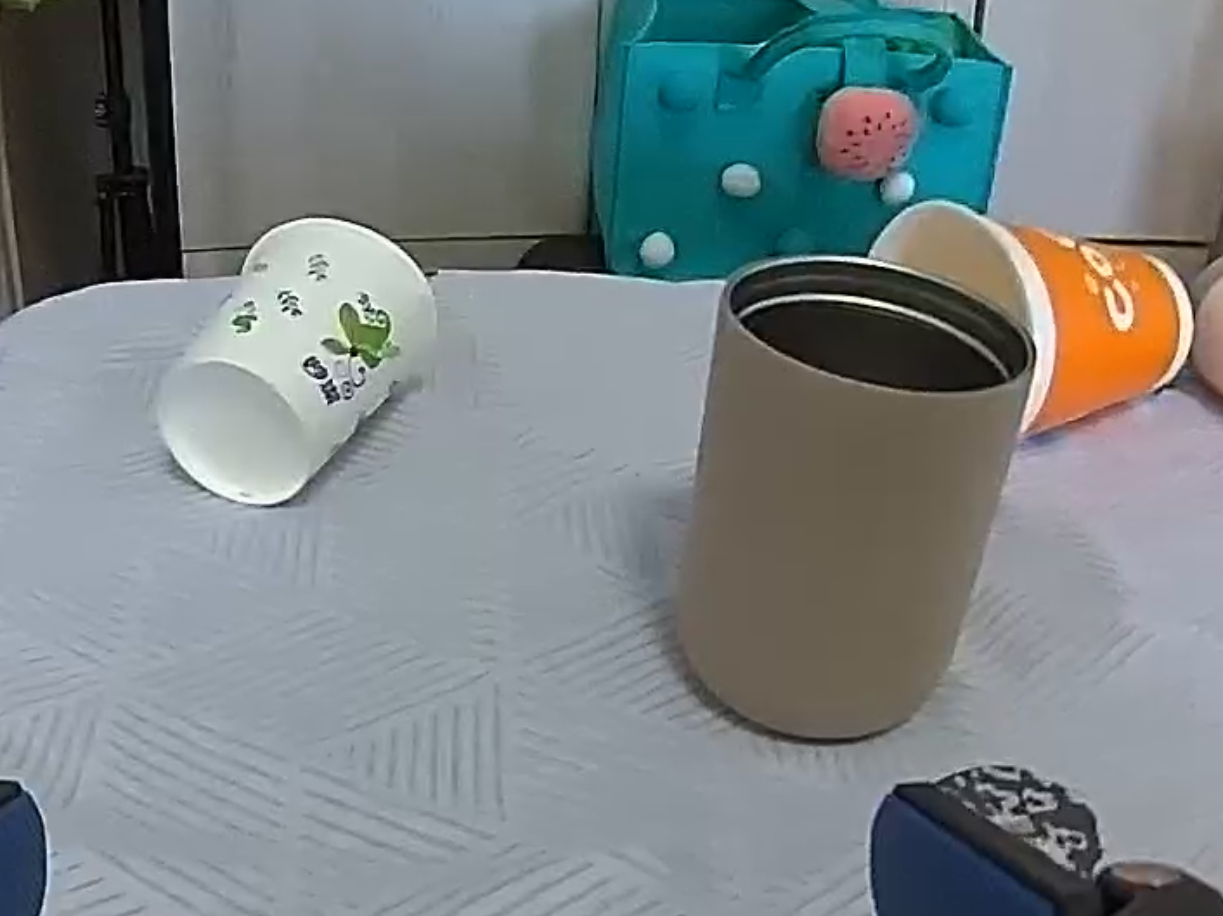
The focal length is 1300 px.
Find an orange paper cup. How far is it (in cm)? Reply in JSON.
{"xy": [1106, 317], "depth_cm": 41.3}
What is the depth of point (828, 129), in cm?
82.1
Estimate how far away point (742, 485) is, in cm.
28.4
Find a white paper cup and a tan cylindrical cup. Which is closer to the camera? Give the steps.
White paper cup: pixel (326, 326), depth ~ 38.3 cm
Tan cylindrical cup: pixel (865, 395), depth ~ 25.4 cm
Depths: 25.4 < 38.3
Answer: tan cylindrical cup
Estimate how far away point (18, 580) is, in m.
0.353
